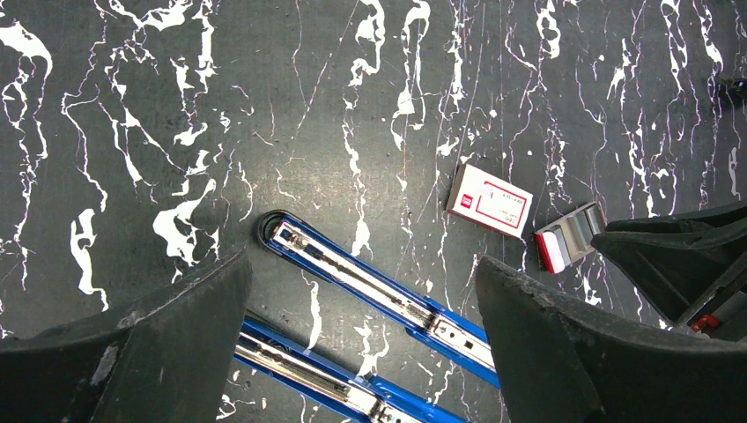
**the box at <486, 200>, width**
4.0 centimeters

